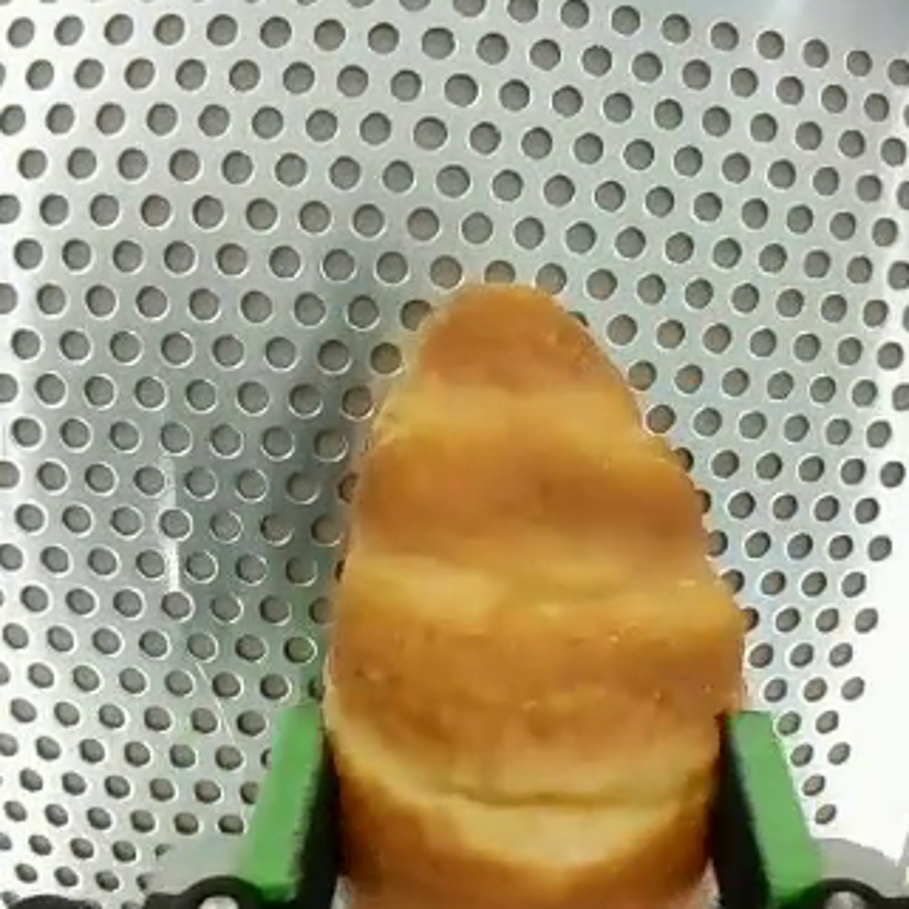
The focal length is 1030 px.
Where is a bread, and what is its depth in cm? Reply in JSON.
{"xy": [536, 635], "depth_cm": 12.0}
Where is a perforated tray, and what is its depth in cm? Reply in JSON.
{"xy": [63, 148], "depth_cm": 14.0}
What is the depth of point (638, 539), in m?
0.127
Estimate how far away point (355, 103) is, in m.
0.146
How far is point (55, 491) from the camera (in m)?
0.153
